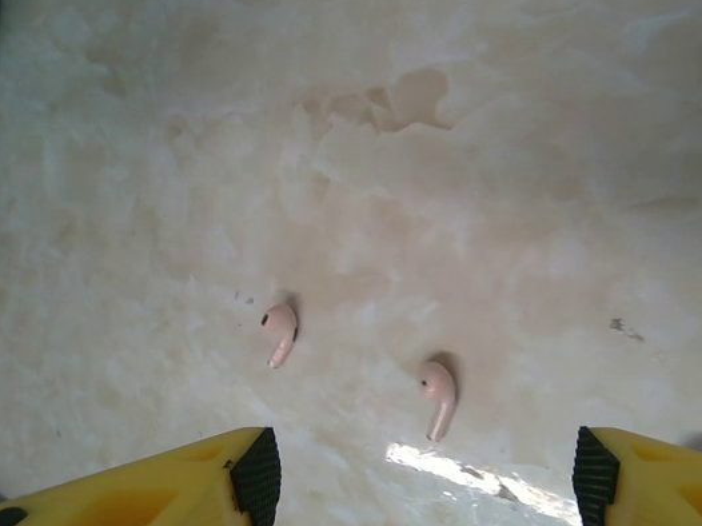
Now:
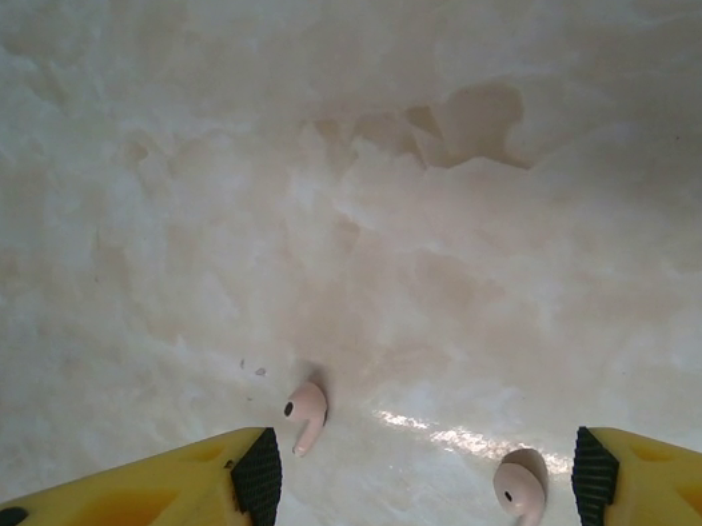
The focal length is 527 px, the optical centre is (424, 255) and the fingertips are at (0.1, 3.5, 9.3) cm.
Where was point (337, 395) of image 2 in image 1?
[305, 317]
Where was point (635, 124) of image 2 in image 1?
[524, 93]
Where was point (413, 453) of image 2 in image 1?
[360, 362]
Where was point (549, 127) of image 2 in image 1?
[465, 98]
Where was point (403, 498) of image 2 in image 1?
[350, 401]
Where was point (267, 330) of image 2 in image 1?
[257, 267]
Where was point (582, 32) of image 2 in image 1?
[489, 29]
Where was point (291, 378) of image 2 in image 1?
[272, 304]
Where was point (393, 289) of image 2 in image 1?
[351, 227]
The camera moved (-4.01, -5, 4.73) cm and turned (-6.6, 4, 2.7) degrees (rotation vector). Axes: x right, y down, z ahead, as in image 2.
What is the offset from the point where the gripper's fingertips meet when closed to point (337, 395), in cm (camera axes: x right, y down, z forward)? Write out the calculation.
Match in image 1: (305, 317)
Lens distortion: small
With the camera's turn undone = (305, 317) rotated by (6.6, -4, -2.7) degrees = (268, 263)
Shift in y = 263 - 395 = -132 px
Pixels from centre = 263 - 255 = 8 px
Depth = (focal length · move down - pixels from centre · move ahead) / shift = (527 · (-5) - 8 · 4.73) / (-132) = (-2635 - 37.84) / (-132) = -2672.84 / (-132) = 20.2 cm
Right of the camera = (x - centre x) · depth / focal length = (337 - 424) · 20.2 / 527 = -3.3 cm
Down from the camera = (y - centre y) · depth / focal length = (395 - 255) · 20.2 / 527 = 5.4 cm
Offset = (right, down, depth) - fingertips = (-3.3, 5.4, 20.2) - (0.1, 3.5, 9.3) = (-3.4, 1.9, 10.9) cm
If I closed now, would that point be between the fingertips? no
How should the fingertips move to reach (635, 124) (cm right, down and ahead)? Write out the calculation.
Match in image 1: (524, 93)
Lens distortion: small
With the camera's turn undone = (524, 93) rotated by (6.6, -4, -2.7) degrees = (480, 22)
Shift in x = 480 - 635 = -155 px
Pixels from centre = 480 - 424 = 56 px
Depth = (focal length · move right - pixels from centre · move ahead) / shift = (527 · (-4.01) - 56 · 4.73) / (-155) = (-2113.27 - 264.88) / (-155) = -2378.15 / (-155) = 15.3 cm
Right of the camera = (x - centre x) · depth / focal length = (635 - 424) · 15.3 / 527 = 6.1 cm
Down from the camera = (y - centre y) · depth / focal length = (124 - 255) · 15.3 / 527 = -3.8 cm
Offset = (right, down, depth) - fingertips = (6.1, -3.8, 15.3) - (0.1, 3.5, 9.3) = (6.0, -7.3, 6.0) cm
If I closed now, would that point be between the fingertips? no
